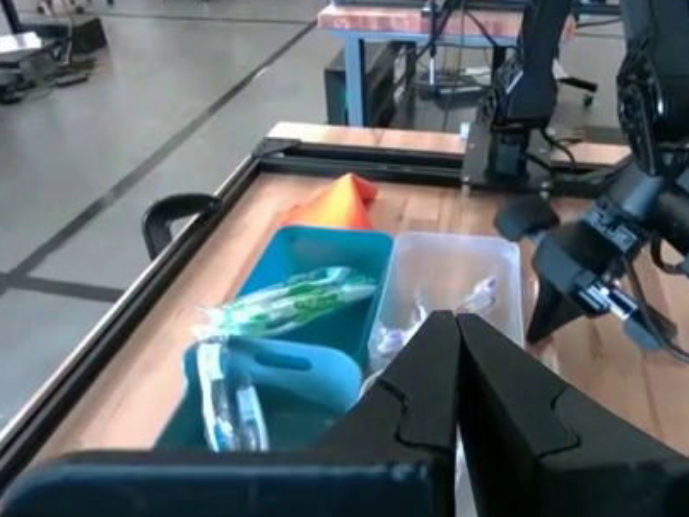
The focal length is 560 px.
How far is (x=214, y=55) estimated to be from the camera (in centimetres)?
423.9

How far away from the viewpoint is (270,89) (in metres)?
3.603

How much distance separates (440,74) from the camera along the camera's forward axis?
2.835 metres

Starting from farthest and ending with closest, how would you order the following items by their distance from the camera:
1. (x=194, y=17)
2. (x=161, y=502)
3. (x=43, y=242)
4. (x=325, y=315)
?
(x=194, y=17) → (x=43, y=242) → (x=325, y=315) → (x=161, y=502)

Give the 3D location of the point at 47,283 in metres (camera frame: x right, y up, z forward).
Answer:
(-1.056, -0.088, 2.092)

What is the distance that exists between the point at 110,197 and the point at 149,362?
2.243 meters

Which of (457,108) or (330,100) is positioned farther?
(457,108)

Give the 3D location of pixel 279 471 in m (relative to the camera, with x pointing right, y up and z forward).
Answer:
(-0.004, -0.013, 0.036)

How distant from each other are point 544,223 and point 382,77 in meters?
1.918

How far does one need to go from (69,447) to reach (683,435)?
502 mm

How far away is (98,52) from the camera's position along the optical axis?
4418mm

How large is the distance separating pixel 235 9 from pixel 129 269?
4.054m

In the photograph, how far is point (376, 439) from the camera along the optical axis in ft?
0.200

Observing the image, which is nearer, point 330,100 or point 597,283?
point 597,283

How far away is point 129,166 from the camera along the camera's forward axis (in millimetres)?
2836

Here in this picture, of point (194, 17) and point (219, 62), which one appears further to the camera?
point (194, 17)

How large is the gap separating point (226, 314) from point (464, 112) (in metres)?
2.488

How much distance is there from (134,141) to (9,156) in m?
0.601

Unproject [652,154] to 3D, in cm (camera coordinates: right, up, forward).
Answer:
(22.8, 7.7, 38.6)

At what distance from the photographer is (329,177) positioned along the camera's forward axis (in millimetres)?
820

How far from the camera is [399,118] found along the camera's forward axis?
102.46 inches

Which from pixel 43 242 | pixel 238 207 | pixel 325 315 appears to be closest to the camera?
pixel 325 315

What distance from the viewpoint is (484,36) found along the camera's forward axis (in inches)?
63.72
